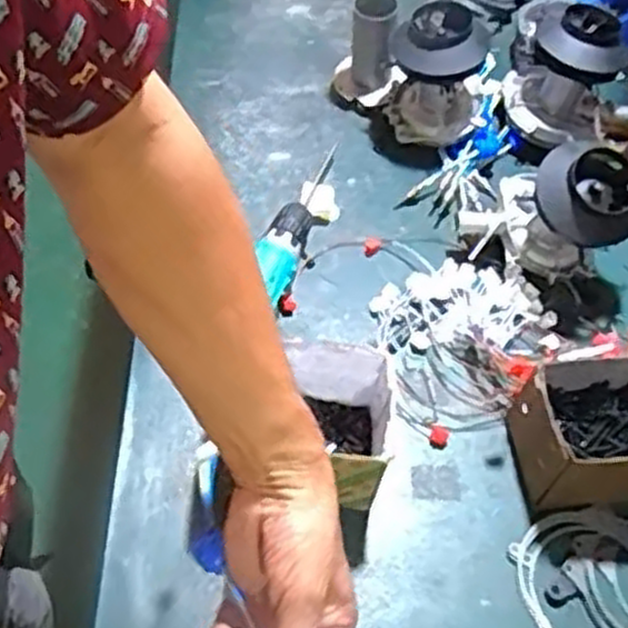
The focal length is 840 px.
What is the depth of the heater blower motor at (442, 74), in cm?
97.8
